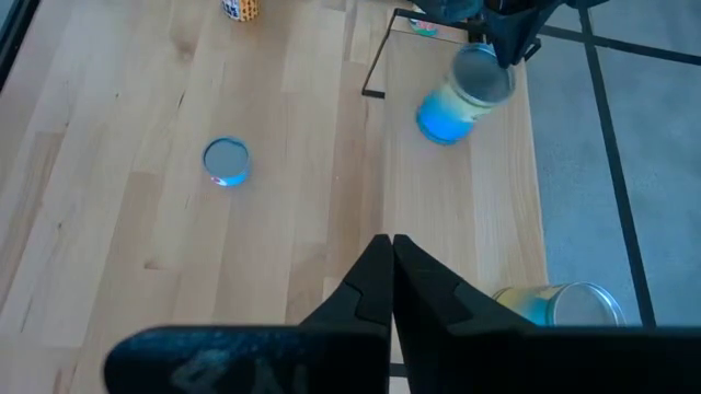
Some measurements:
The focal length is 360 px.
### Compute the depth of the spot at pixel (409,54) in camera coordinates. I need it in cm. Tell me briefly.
Roughly 45.6 centimeters from the viewpoint.

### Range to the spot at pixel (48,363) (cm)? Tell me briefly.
Roughly 41.0 centimeters.

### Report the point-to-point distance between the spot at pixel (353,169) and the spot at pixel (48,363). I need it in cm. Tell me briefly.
Best guess: 45.6 centimeters.

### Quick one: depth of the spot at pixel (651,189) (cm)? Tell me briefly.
Around 177.3 centimeters.

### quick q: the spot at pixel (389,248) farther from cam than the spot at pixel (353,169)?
no

